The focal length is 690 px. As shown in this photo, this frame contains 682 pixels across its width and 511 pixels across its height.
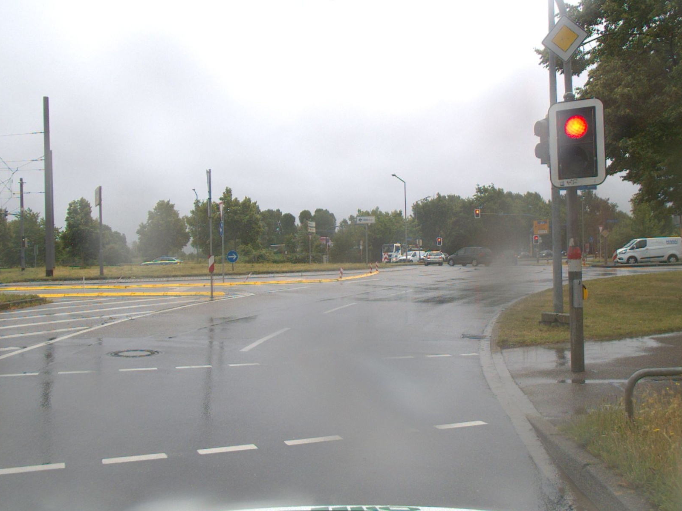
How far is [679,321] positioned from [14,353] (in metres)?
11.5

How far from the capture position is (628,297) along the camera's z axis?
63.6ft

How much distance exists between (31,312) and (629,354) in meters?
13.1

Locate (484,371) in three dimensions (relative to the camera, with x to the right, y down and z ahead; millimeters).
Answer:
(1858, 1427, 8936)

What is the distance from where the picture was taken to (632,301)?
17973mm

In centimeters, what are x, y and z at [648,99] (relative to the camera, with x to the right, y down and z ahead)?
(789, -383, 1777)

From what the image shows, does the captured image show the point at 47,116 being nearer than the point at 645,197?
No

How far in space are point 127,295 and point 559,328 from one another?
14.0 metres

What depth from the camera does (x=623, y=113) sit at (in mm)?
15611

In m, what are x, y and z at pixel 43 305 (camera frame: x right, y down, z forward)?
(-7.75, 1.25, 17.82)

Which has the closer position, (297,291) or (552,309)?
(552,309)

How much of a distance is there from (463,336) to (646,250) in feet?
147

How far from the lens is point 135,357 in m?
9.57

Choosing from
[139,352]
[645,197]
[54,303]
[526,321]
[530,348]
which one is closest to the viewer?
[139,352]

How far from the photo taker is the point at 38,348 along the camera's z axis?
10467mm

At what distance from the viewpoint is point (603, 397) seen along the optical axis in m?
7.02

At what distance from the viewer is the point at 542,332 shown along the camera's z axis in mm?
11773

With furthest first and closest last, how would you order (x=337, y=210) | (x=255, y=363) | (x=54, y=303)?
(x=337, y=210)
(x=54, y=303)
(x=255, y=363)

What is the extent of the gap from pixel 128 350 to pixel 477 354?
5.17 m

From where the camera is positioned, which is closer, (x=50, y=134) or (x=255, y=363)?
(x=255, y=363)

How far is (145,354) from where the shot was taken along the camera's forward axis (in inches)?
383

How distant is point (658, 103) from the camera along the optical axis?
15.7 m

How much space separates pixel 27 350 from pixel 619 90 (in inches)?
511
